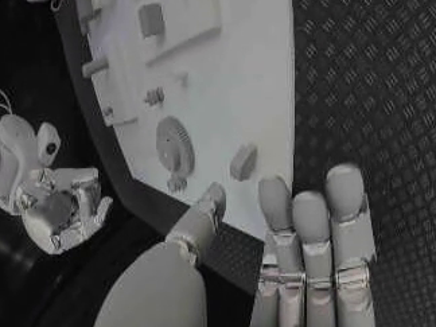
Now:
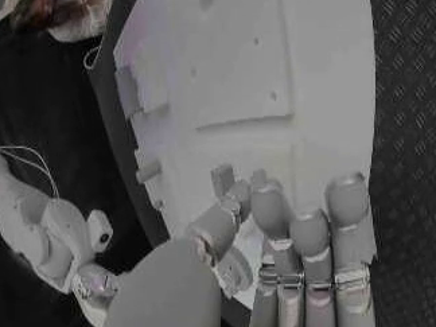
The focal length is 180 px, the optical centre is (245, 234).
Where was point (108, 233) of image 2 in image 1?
[55, 143]
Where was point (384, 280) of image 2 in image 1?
[338, 73]
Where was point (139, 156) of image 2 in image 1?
[93, 70]
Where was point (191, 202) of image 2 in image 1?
[133, 85]
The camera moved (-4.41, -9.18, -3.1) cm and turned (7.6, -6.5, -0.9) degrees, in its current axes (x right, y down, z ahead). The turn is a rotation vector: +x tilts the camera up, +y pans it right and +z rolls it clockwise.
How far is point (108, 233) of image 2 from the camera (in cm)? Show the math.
Match in image 1: (55, 143)
Lens distortion: too large to triangulate
Estimated depth ≈ 24.8 cm
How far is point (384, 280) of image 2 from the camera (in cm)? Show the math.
Match in image 1: (338, 73)
Lens distortion: too large to triangulate
Estimated depth ≈ 11.5 cm
